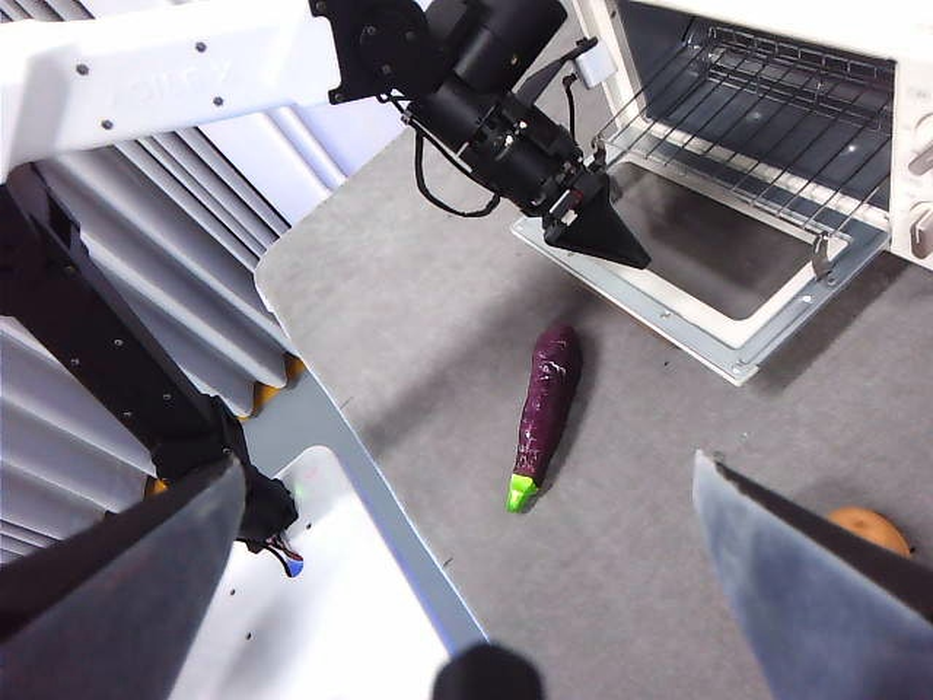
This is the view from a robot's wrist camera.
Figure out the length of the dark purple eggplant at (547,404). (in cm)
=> ~16.1 cm
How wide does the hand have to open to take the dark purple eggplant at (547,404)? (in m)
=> ~0.040 m
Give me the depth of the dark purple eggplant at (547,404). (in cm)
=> ~54.8 cm
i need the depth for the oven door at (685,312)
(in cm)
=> ~52.3 cm
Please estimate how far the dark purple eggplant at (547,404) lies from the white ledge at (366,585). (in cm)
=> ~22.0 cm
